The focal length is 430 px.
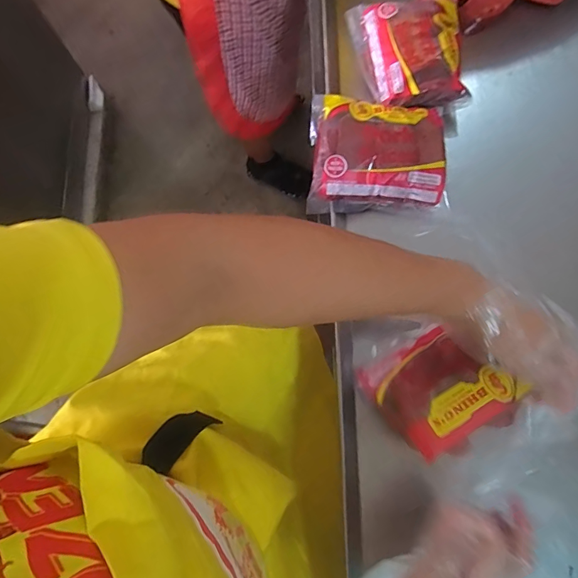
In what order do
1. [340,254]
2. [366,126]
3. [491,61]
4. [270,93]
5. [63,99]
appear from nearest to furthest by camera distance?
[340,254] → [366,126] → [491,61] → [270,93] → [63,99]

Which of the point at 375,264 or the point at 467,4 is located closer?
the point at 375,264

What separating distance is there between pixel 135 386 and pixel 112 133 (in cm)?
118.7

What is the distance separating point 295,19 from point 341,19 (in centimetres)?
24.9

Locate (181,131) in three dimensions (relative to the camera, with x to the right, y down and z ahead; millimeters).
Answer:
(-371, -542, 1503)

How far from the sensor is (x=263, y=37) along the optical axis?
0.708m

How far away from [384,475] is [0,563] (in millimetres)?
350

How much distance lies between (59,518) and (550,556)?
40.6 centimetres

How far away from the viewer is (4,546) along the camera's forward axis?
0.539 feet

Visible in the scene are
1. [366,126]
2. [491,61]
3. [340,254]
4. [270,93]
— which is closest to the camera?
[340,254]

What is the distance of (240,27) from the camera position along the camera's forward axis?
67.5 centimetres

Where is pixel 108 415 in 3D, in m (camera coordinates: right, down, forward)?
(-0.172, 0.121, 0.410)

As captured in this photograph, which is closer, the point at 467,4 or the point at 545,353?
the point at 545,353

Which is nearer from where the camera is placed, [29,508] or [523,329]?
[29,508]

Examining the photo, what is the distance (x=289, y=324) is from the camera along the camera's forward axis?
31.0 cm

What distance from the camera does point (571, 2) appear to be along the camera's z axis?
502mm

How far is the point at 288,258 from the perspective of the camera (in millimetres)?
273

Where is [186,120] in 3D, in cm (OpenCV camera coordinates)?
(-34.5, -56.8, 147.7)

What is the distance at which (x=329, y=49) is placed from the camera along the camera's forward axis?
1.643 feet

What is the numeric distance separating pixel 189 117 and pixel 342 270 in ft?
4.457

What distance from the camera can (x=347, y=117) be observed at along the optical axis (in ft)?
1.373

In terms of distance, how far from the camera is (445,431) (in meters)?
0.329

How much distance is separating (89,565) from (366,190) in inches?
14.41
